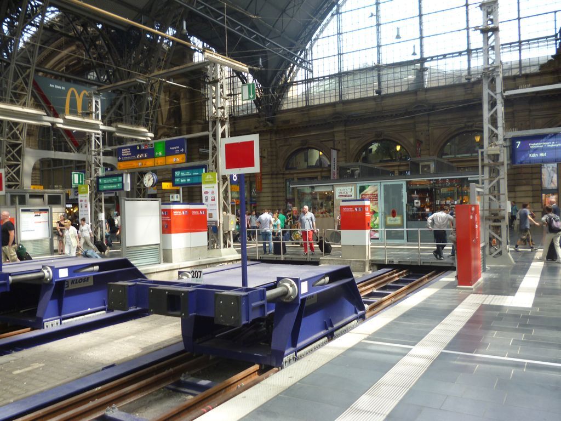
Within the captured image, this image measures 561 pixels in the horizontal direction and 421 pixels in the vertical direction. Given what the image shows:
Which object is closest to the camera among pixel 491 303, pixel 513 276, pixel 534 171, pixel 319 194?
pixel 491 303

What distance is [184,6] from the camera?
83.4 feet

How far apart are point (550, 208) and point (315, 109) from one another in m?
23.9

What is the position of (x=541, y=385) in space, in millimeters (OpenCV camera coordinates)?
(2559, 1714, 4406)

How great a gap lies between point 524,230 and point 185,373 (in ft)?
50.7

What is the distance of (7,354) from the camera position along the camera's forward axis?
691 centimetres

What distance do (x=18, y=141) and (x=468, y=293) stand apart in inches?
872

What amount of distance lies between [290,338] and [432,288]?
18.2ft

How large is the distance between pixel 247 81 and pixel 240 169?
104ft

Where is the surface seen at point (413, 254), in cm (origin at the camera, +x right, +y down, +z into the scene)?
(455, 149, 1538)

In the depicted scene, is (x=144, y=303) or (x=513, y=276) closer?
(x=144, y=303)

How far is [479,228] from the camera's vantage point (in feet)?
36.8

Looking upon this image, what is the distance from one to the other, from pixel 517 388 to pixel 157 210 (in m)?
11.5

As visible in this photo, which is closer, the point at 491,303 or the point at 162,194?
the point at 491,303

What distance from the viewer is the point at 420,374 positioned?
4758 millimetres

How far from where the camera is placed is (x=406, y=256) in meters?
14.8

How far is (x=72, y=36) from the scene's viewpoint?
26.4 m

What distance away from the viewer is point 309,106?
116ft

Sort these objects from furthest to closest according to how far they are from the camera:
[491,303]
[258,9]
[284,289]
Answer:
1. [258,9]
2. [491,303]
3. [284,289]

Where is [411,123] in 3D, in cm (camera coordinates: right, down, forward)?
(905, -605, 3106)

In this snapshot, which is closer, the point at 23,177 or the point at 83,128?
the point at 83,128

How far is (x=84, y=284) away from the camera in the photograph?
345 inches

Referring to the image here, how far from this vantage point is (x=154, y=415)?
4.67 m
